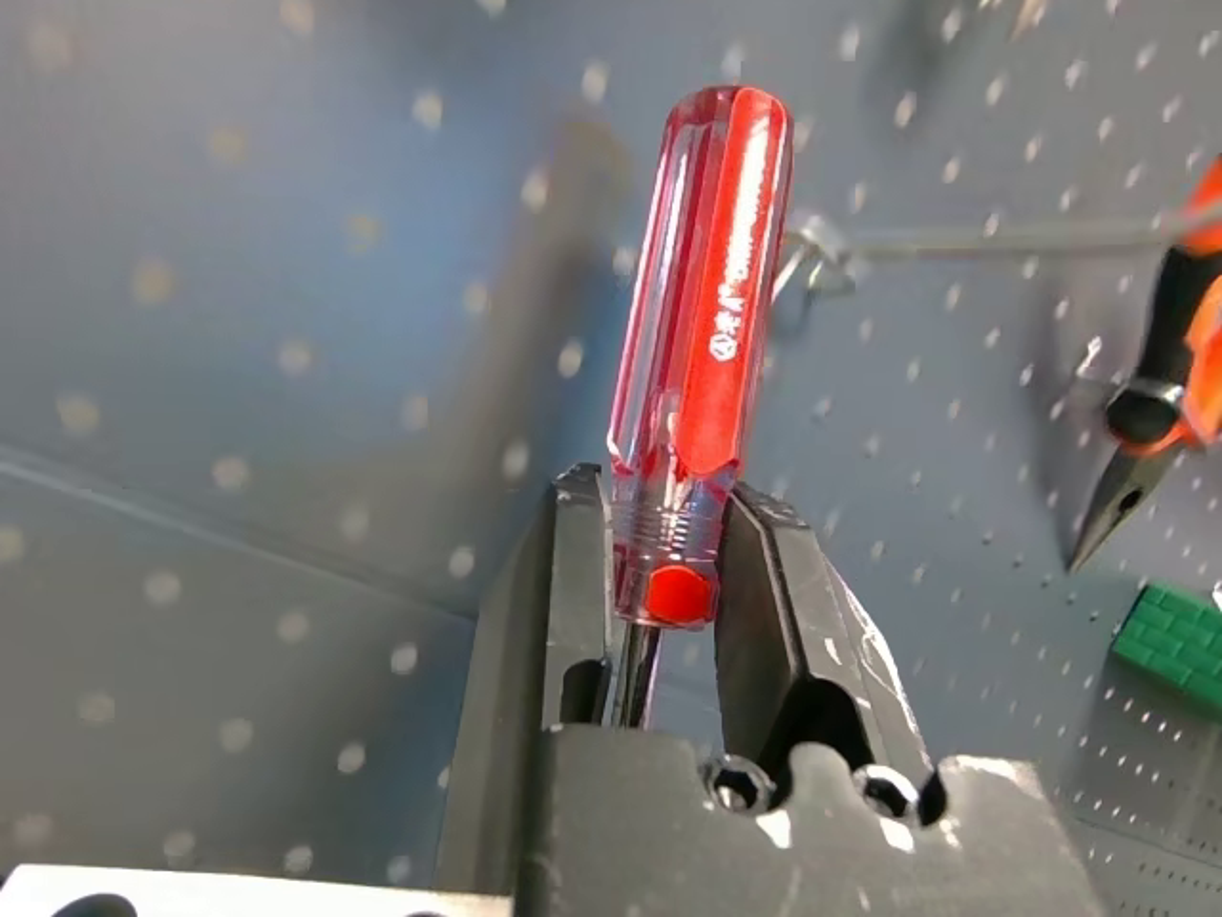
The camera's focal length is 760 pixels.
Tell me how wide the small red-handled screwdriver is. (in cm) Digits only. 3.2
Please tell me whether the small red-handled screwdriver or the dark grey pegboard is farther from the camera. small red-handled screwdriver
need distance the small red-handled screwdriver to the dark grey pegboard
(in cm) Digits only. 8.6
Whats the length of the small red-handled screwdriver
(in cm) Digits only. 10.6
